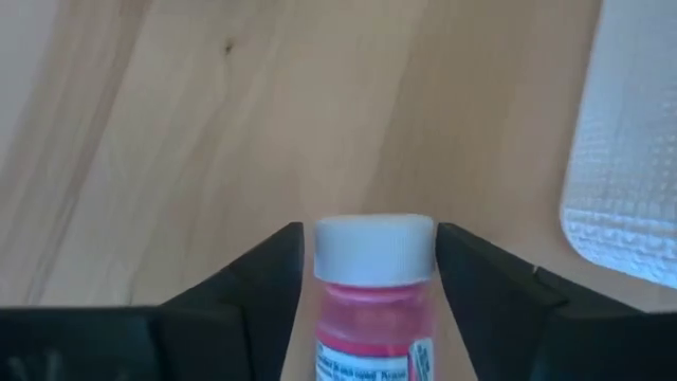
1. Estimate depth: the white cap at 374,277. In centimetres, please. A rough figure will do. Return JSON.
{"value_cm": 9}
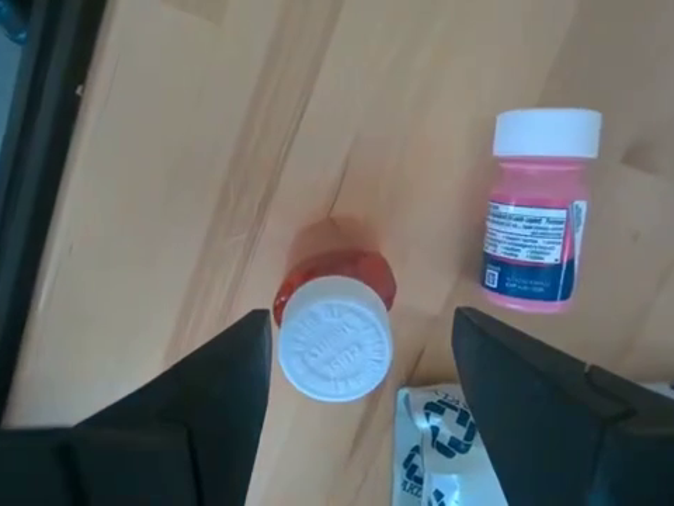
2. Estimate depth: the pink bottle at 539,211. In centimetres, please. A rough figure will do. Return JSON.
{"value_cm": 18}
